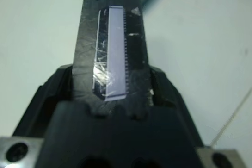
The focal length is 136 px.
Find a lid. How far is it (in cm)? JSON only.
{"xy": [111, 56], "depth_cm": 9.7}
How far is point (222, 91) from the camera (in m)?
0.130
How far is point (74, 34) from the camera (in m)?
0.197
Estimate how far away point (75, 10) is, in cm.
22.5
